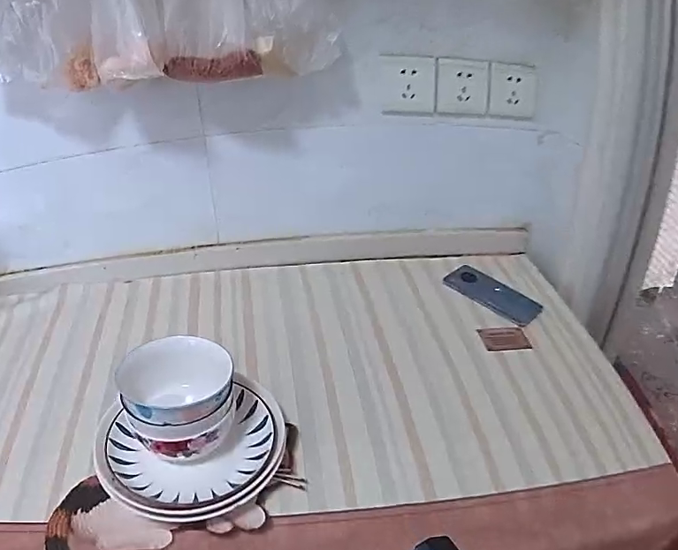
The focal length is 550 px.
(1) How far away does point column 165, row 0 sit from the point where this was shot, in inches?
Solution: 23.8 inches.
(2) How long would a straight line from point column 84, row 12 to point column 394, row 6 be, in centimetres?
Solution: 42.1 centimetres.
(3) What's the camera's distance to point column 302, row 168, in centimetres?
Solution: 84.7 centimetres.
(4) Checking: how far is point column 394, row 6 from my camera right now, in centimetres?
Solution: 73.0 centimetres.
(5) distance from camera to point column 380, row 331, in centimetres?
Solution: 77.4 centimetres.
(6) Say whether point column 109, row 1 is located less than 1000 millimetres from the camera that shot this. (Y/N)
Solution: Y.
